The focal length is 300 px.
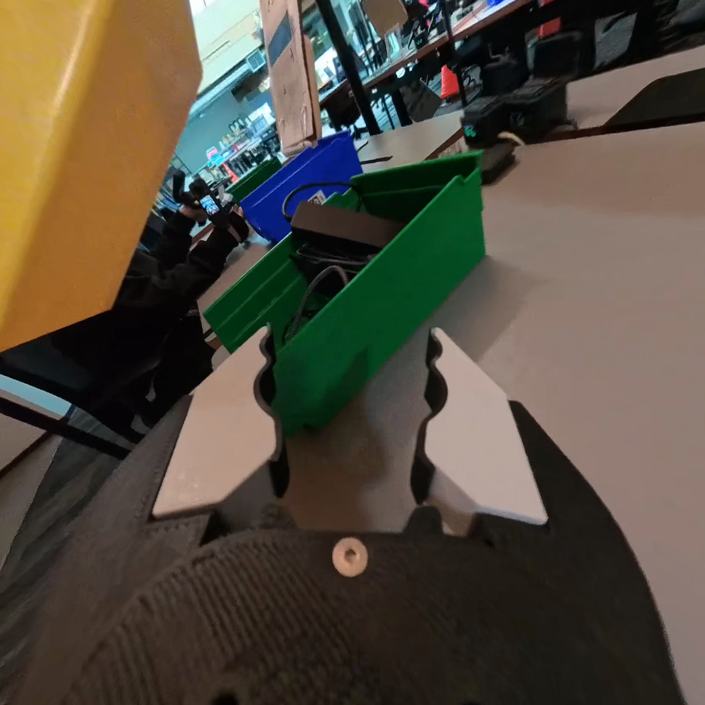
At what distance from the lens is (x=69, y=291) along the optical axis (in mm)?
213

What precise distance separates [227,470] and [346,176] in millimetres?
766

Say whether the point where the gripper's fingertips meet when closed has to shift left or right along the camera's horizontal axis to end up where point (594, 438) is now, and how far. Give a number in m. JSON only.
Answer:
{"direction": "right", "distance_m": 0.145}

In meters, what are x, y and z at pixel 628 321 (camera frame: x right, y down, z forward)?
(0.195, -0.022, 0.209)

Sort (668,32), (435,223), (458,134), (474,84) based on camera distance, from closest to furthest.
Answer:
(435,223), (458,134), (668,32), (474,84)

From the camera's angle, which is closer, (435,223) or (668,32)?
(435,223)

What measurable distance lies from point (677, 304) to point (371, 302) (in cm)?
21.0

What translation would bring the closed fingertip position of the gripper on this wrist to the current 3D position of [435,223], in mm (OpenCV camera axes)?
(73, -98, 106)

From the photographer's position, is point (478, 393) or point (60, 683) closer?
point (60, 683)

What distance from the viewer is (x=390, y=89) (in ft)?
7.606

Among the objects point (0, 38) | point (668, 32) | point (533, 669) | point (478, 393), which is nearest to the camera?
point (533, 669)

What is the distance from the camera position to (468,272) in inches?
12.78

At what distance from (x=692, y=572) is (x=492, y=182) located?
444 mm

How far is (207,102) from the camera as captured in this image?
15.657 ft

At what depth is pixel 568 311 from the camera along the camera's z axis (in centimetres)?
23.7

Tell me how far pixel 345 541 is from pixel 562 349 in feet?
0.766

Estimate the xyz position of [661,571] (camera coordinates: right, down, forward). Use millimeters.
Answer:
(140, 99, 134)

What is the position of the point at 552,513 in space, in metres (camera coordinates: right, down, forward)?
(0.041, 0.033, 0.060)

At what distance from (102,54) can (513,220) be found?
368 millimetres

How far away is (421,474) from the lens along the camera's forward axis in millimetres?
76

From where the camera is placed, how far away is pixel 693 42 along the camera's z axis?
1510 mm

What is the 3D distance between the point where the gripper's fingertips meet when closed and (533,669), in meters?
0.129

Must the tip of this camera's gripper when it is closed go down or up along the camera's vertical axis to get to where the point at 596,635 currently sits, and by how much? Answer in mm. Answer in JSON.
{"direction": "down", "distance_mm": 57}

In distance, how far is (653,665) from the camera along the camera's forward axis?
0.042 metres

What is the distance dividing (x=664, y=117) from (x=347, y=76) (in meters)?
1.262

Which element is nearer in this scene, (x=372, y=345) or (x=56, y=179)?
(x=56, y=179)

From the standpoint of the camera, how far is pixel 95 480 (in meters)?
2.108
